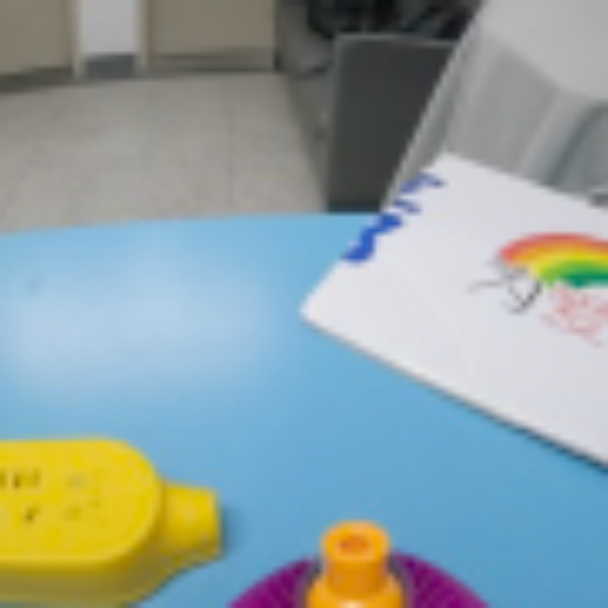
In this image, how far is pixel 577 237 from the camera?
363 mm

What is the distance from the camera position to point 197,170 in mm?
2233

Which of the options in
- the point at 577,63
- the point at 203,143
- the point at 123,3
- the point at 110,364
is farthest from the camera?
the point at 123,3

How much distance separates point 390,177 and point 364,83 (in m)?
0.317

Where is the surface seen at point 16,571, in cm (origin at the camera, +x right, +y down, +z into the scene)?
(-9.8, 8.7, 16.4)

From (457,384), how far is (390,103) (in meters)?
1.427

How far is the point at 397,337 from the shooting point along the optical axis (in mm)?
292

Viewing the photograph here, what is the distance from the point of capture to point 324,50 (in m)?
2.169

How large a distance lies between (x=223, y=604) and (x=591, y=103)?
669mm

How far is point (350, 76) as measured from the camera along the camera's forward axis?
1490 mm

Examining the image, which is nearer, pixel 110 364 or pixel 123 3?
pixel 110 364

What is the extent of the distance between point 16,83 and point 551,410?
364.2 centimetres

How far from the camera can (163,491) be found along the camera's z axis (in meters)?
0.194

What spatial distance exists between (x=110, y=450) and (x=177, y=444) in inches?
1.77

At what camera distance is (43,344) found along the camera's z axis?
0.916ft

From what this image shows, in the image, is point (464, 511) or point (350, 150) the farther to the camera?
point (350, 150)

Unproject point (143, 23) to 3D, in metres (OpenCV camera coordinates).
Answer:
(-0.932, -1.605, 2.982)

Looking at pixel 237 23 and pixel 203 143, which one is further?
pixel 237 23

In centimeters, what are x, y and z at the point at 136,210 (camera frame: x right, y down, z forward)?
(-59.0, -33.2, 199.0)

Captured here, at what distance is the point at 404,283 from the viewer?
0.322 m

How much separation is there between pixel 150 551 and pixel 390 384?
0.140 m

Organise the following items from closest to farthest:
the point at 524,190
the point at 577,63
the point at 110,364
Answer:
1. the point at 110,364
2. the point at 524,190
3. the point at 577,63

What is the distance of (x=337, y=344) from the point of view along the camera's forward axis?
29.2cm
